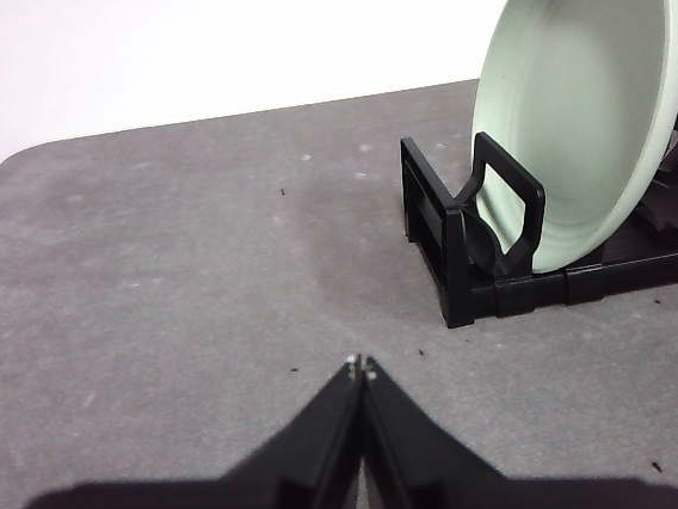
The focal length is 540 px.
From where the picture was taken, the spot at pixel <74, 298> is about 39.7cm away.
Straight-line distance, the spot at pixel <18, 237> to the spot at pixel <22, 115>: 29.7cm.
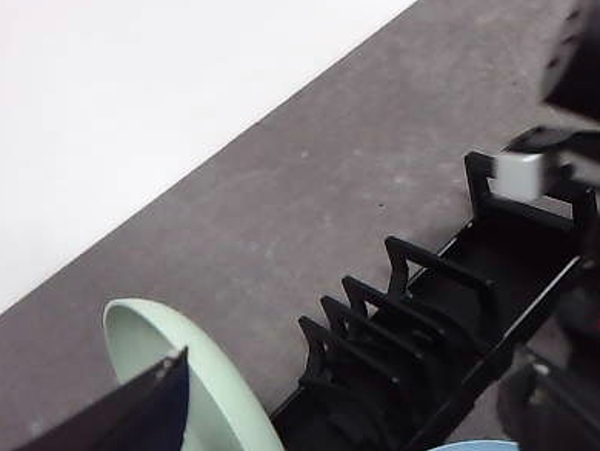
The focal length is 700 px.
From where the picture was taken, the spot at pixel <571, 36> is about 29.6cm away.
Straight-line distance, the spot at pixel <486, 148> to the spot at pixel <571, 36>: 41.1cm.
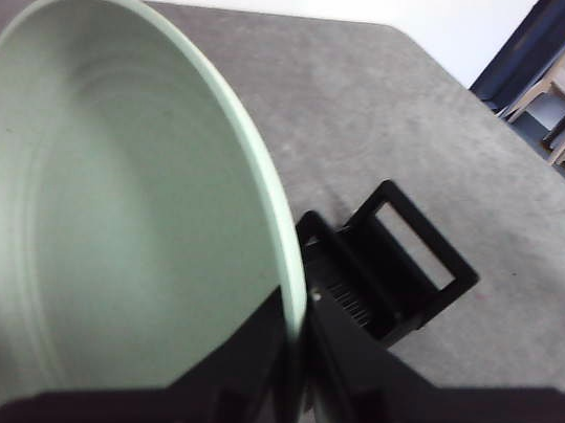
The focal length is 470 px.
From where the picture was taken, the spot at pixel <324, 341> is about 9.6cm away.
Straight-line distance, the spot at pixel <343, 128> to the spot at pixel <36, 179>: 45.8cm.
